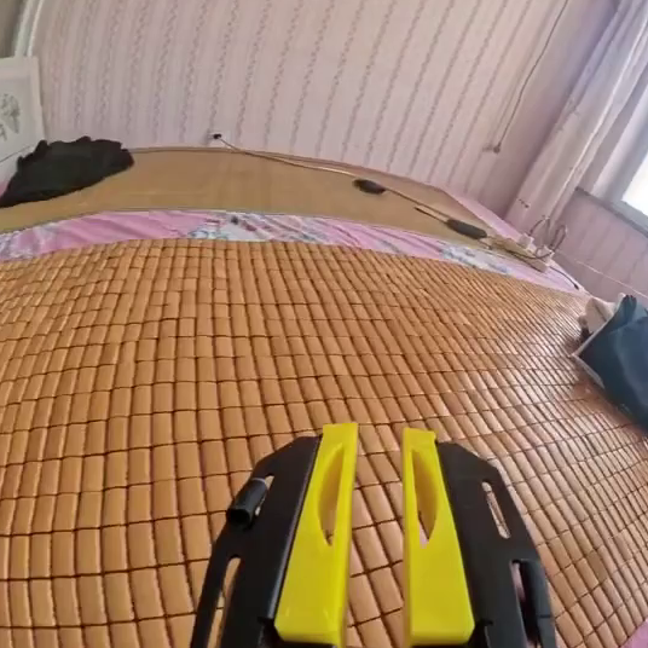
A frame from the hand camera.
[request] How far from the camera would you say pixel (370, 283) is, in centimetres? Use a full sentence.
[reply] The z-distance from the camera to pixel (370, 283) is 71.2cm.
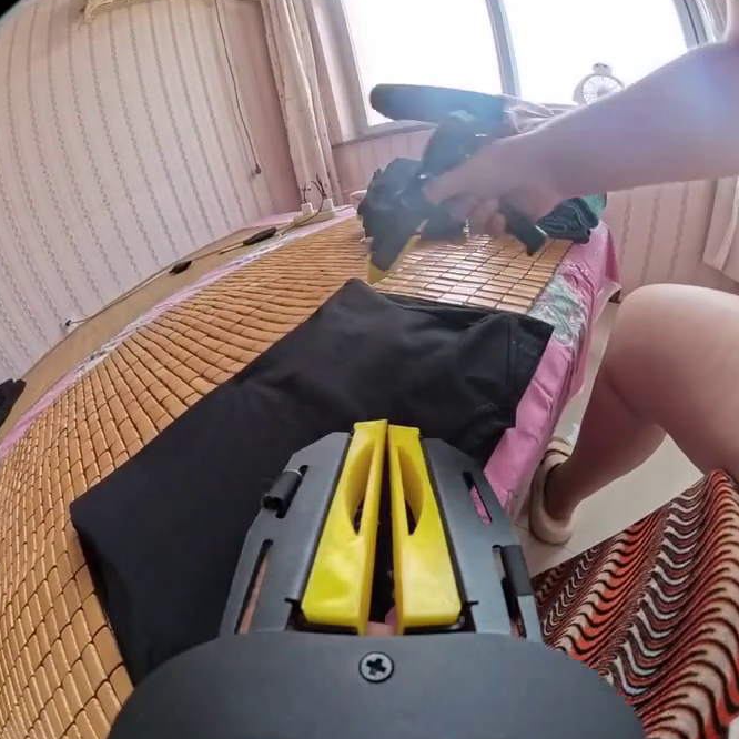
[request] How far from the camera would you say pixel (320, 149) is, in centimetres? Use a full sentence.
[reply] The z-distance from the camera to pixel (320, 149) is 197.4cm.
